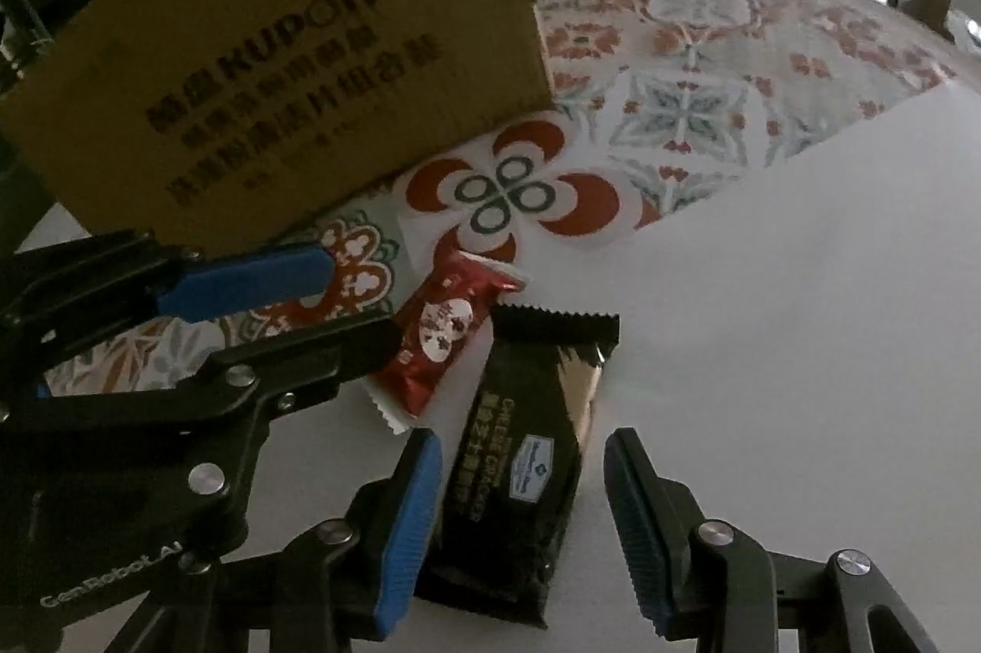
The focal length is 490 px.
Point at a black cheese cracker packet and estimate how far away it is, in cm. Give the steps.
Location: (522, 461)
Opposite edges: (461, 443), (579, 472)
Apparent size = sqrt((579 - 461)**2 + (472 - 443)**2) = 122 px
True size ~ 3.4 cm
Depth = focal length * true size / apparent size = 490 * 3.4 / 122 = 13.7 cm
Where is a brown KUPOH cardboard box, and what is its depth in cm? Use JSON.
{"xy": [294, 60], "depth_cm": 15.4}
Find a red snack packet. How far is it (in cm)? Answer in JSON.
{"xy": [443, 335], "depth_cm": 14.8}
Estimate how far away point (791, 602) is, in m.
0.062
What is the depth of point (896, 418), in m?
0.112
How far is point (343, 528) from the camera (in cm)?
7.7
